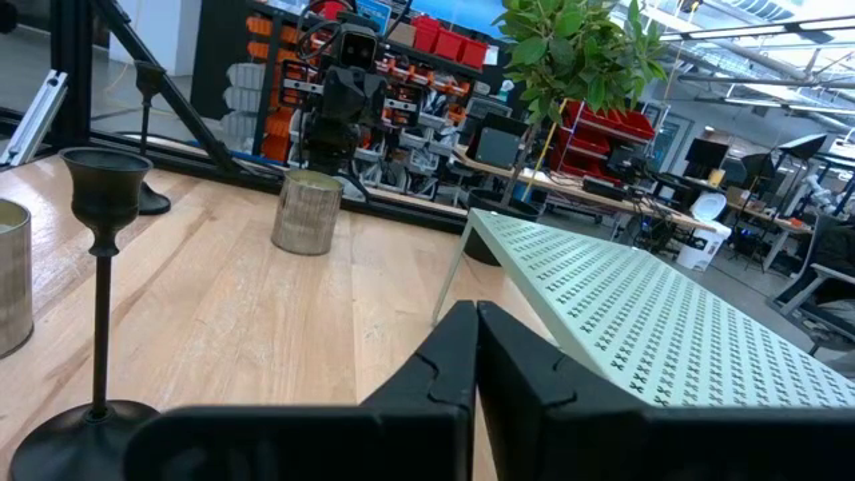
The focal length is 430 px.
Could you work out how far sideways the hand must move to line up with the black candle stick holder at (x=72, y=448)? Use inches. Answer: 7.7 inches to the left.
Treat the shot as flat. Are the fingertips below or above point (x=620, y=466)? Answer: Above.
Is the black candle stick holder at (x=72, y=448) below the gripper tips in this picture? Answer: Yes.
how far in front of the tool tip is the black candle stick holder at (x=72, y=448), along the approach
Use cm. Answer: 7.4 centimeters.
